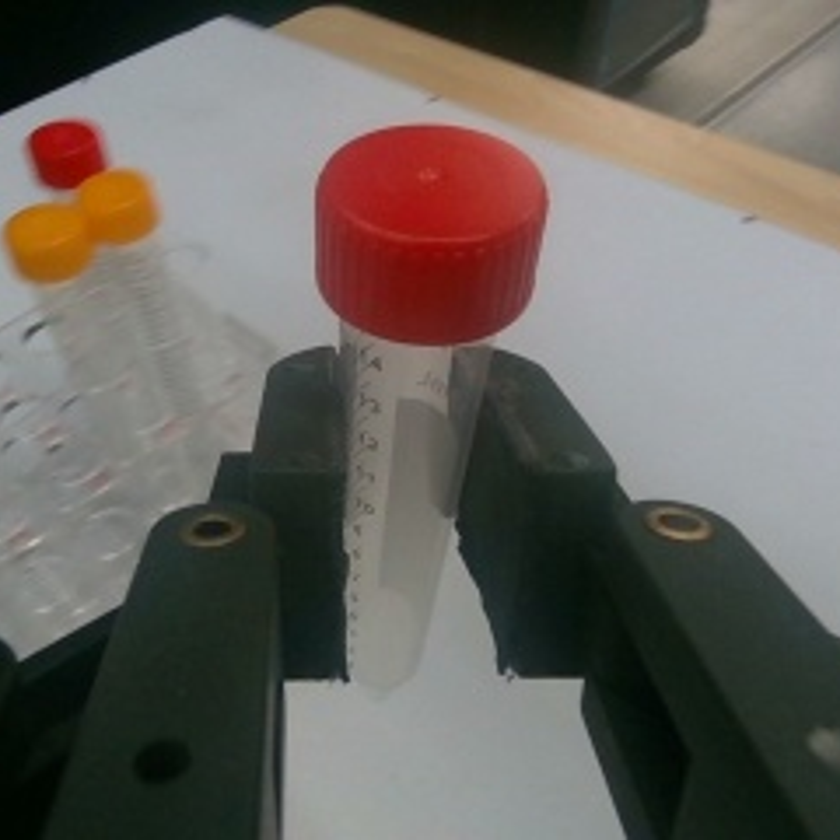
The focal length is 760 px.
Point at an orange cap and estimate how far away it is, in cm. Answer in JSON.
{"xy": [117, 201], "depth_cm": 19.8}
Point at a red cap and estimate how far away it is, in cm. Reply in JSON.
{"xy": [432, 194], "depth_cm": 6.2}
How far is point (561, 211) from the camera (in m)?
0.388
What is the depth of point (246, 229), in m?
0.391
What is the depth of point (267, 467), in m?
0.071
